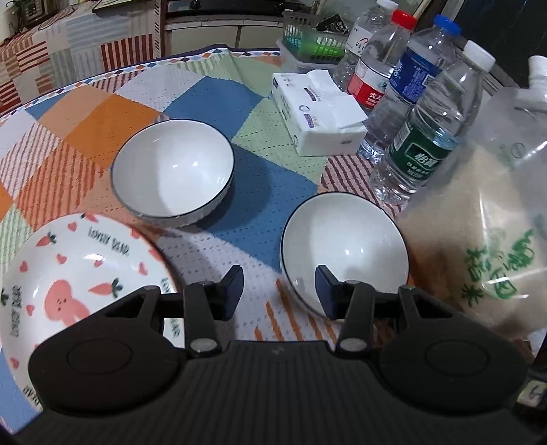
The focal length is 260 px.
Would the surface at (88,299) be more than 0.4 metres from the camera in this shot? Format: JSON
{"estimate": false}
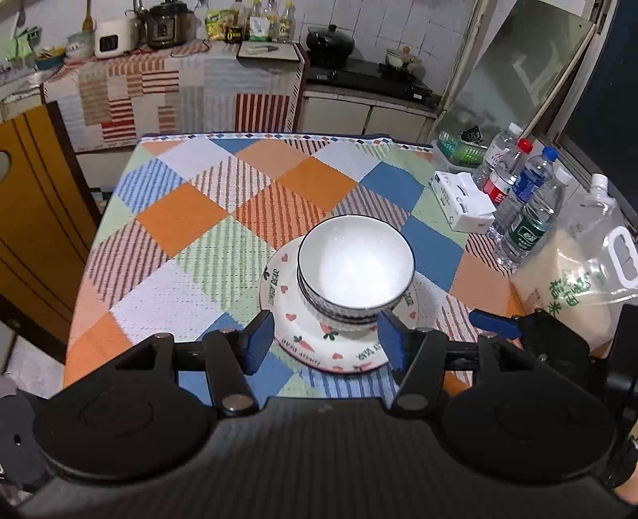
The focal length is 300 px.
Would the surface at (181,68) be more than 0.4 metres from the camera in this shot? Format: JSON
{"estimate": true}
